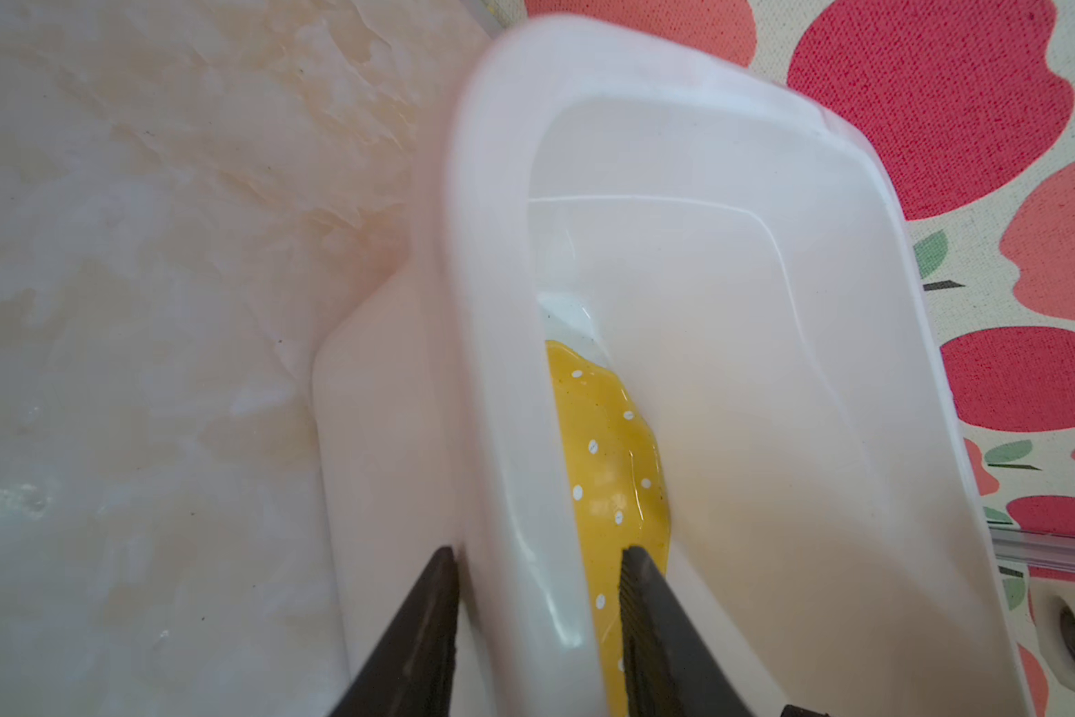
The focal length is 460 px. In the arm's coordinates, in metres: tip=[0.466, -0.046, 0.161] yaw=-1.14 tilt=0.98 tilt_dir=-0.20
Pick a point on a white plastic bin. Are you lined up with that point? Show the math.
White plastic bin: at (824, 508)
Going straight down, the gripper lands at: (542, 565)
Error right in the picture ≈ 0.191 m
Error up in the picture ≈ -0.006 m (measured parallel to the ground, though from here the point appears above the landing spot)
Picture right, in the arm's axes = (cos(yaw), sin(yaw)) = (cos(-1.14), sin(-1.14)) = (0.418, -0.909)
Picture up, in the arm's axes = (-sin(yaw), cos(yaw)) = (0.909, 0.418)
Move = error right × picture right + error up × picture up = 0.191 × (0.418, -0.909) + (-0.006) × (0.909, 0.418) = (0.074, -0.176) m
Goal = tip + move = (0.466, -0.046) + (0.074, -0.176) = (0.540, -0.222) m
Length of the move = √(0.074² + (-0.176)²) = 0.191 m
Lined up (within 0.02 m)? 0.191 ≥ 0.02, so no
